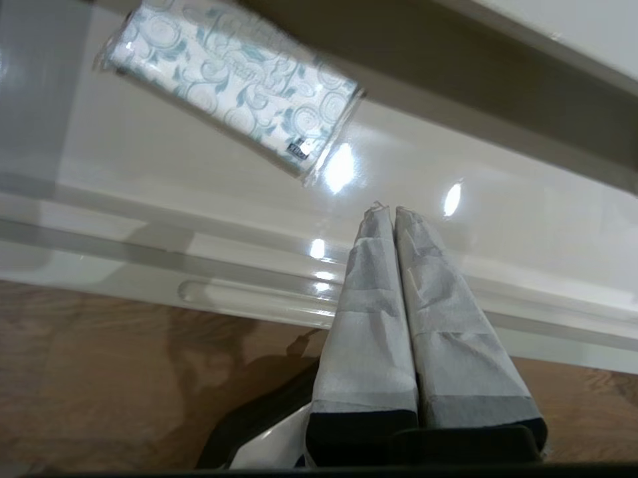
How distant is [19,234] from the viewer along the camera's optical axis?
0.729ft

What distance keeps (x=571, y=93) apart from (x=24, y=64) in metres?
0.577

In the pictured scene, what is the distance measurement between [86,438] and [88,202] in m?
0.600

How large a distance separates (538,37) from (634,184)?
0.403 meters

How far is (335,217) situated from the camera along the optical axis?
465 mm

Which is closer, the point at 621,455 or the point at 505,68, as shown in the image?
the point at 505,68

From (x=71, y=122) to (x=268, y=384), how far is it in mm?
638

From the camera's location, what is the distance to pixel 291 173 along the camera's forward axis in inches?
17.65

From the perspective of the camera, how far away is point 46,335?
767mm

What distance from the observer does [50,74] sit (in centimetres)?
39.0

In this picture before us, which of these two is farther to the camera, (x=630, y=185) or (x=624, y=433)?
(x=624, y=433)

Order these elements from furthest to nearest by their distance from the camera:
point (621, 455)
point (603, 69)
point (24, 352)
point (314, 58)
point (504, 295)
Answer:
point (621, 455) → point (24, 352) → point (504, 295) → point (314, 58) → point (603, 69)

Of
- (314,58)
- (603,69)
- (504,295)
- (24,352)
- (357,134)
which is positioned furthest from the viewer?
(24,352)

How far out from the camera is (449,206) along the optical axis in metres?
0.494

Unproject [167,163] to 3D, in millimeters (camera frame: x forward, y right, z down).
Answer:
(421, -142, -71)

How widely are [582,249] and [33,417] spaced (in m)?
0.922

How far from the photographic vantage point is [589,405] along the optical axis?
43.08 inches

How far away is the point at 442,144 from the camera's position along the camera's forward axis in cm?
48.1

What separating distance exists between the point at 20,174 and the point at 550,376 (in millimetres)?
1143

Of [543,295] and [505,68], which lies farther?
[543,295]

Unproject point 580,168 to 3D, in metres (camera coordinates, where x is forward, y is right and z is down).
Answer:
(0.529, 0.340, -0.092)

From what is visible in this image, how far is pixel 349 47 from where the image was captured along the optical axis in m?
0.444

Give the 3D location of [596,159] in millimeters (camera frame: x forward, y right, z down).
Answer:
(533, 365, -105)
